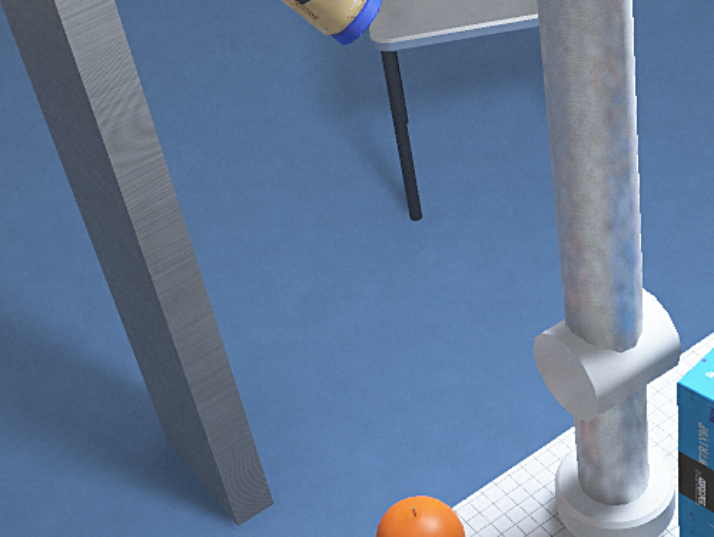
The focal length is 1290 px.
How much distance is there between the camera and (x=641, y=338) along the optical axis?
96.7 cm

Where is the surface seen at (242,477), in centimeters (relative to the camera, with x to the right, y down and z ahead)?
(-19.5, 35.5, 219.6)

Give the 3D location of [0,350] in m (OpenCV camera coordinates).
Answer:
(-0.752, 0.172, 2.722)

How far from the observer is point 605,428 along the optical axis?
1.014m

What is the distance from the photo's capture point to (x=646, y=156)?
286.3 centimetres

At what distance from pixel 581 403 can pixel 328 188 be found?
2.023 meters

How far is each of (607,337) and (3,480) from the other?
1743mm

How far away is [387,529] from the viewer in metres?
1.058

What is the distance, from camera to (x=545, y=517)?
3.671 feet

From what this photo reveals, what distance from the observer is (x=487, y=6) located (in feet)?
8.414

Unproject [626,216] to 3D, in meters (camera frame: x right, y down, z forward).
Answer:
(0.185, -0.035, 0.884)

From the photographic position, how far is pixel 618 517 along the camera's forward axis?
1.063 metres

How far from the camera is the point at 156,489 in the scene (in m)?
2.351

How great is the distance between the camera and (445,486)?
7.366 feet
